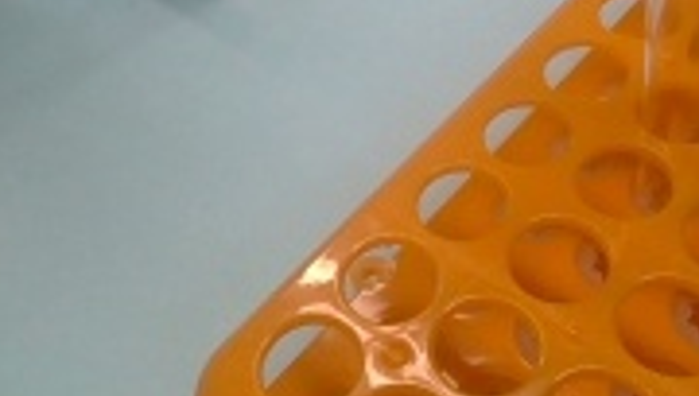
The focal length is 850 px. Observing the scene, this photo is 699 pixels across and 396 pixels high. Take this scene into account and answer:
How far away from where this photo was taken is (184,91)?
0.28 meters

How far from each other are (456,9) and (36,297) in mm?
161

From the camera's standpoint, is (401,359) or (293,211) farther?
(293,211)

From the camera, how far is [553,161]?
178 mm

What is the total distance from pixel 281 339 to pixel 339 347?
0.01 metres

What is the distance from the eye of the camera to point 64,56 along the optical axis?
0.31 m

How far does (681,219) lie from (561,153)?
2.8 cm

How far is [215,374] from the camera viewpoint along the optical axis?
0.527 ft

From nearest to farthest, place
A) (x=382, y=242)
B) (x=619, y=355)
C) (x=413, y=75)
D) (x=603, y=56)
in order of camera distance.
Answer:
(x=619, y=355) < (x=382, y=242) < (x=603, y=56) < (x=413, y=75)

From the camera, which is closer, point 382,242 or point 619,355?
point 619,355

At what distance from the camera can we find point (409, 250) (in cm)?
17.1

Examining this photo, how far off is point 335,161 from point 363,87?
3.1 centimetres

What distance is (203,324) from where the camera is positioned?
22.6 centimetres

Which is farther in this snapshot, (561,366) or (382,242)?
(382,242)

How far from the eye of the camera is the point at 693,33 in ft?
0.53

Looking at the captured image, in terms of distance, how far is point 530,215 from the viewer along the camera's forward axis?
0.557 feet

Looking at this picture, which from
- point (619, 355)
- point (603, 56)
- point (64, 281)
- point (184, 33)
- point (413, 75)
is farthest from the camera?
point (184, 33)

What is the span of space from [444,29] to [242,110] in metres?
0.07

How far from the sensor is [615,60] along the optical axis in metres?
0.19

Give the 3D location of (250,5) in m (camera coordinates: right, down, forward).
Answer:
(-0.036, -0.071, 0.304)

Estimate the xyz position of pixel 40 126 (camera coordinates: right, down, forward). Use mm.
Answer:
(-107, -25, 285)

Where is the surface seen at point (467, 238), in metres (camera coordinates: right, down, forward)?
(0.023, 0.008, 0.174)

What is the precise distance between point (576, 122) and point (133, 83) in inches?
6.53
